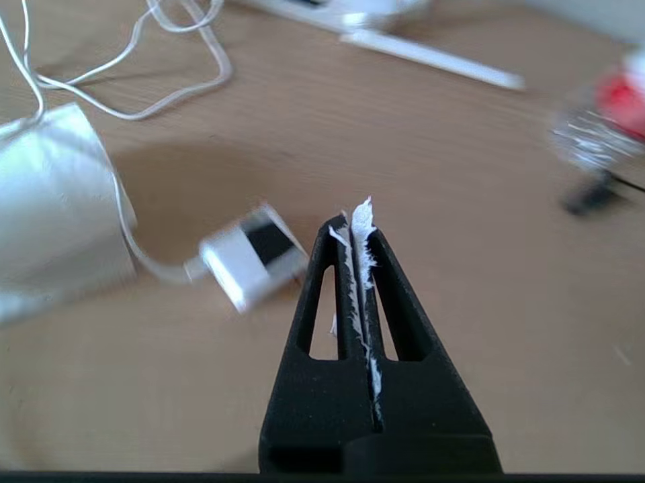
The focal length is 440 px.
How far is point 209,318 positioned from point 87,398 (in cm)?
8.9

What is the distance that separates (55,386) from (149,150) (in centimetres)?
17.4

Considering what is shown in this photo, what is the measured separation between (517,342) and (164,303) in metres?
0.283

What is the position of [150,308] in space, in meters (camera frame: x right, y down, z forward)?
(-0.117, 0.046, 0.291)

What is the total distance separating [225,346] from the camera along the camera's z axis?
29.6cm

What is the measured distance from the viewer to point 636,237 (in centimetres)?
45.0

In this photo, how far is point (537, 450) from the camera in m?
0.339

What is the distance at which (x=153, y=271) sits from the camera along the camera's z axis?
299 mm

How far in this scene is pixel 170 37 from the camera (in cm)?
36.6

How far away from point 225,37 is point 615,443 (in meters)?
0.477

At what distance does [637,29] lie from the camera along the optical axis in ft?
1.713

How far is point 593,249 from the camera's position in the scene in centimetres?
42.8

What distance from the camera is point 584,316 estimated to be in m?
0.397

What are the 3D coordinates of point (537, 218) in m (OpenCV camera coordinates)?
(0.204, -0.022, 0.420)

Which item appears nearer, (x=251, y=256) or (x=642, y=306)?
(x=251, y=256)

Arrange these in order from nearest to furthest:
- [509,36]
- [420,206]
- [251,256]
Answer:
[251,256] < [420,206] < [509,36]

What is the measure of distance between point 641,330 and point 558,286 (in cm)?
9.5

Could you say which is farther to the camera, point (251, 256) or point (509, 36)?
point (509, 36)

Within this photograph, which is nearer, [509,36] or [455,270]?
[455,270]

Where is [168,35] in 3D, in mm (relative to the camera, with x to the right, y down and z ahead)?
(-131, -174, 366)

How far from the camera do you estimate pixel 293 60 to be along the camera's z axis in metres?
0.395

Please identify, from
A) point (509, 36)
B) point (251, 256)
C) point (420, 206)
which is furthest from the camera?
point (509, 36)

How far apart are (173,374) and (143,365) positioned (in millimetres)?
20
